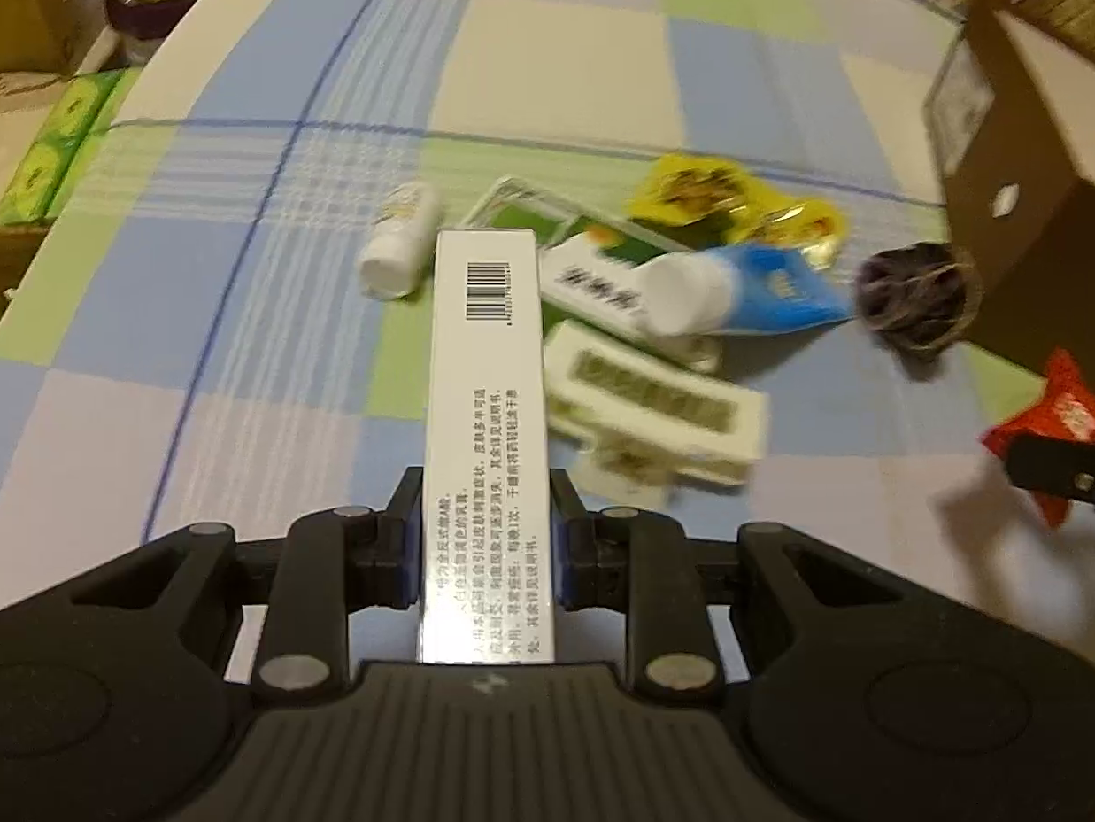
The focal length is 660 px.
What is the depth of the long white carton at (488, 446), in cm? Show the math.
True size ≈ 2.5 cm
Opposite edges: (426, 446), (547, 446)
Size in the image = 547 - 426 = 121 px
Distance = focal length * true size / size in the image = 660 * 2.5 / 121 = 13.6 cm
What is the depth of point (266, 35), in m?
0.405
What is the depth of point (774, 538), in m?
0.091
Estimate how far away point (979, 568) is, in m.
0.212
